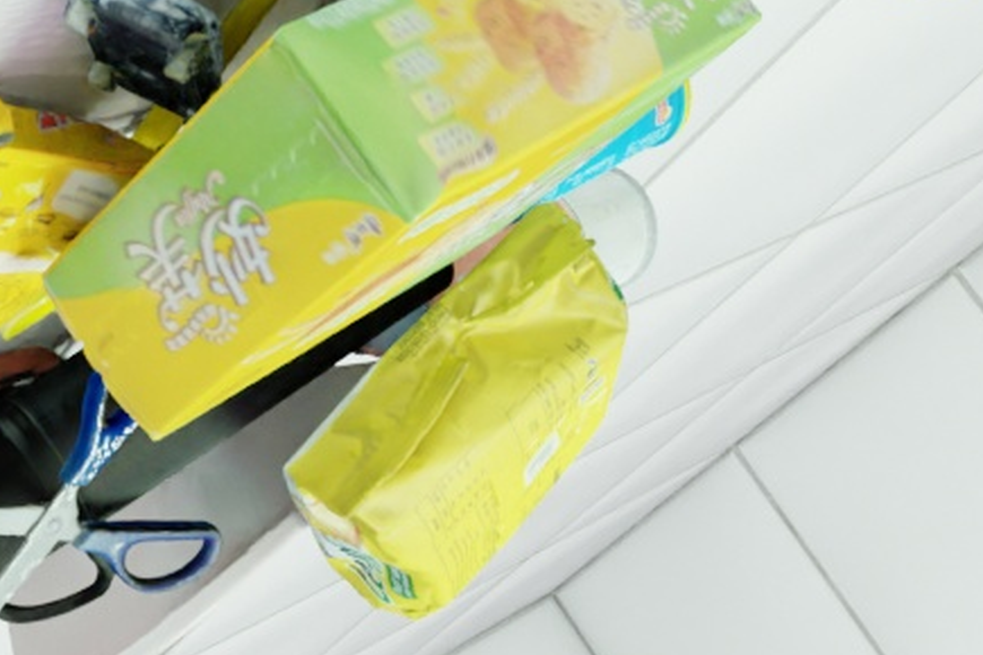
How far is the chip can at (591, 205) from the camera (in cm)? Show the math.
Edge pixels: (350, 360), (649, 195)
Physical span parallel to the image plane ~ 17.6 cm
Apparent span = sqrt((649 - 350)**2 + (360 - 195)**2) = 342 px
Focal length ~ 2070 px
Distance from the camera = focal length * physical span / apparent span = 2070 * 17.6 / 342 = 106.5 cm
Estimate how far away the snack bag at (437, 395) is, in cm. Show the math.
Edge pixels: (605, 263), (337, 570)
Physical span parallel to the image plane ~ 17.7 cm
Apparent span = sqrt((605 - 337)**2 + (570 - 263)**2) = 408 px
Distance from the camera = focal length * physical span / apparent span = 2070 * 17.7 / 408 = 89.8 cm
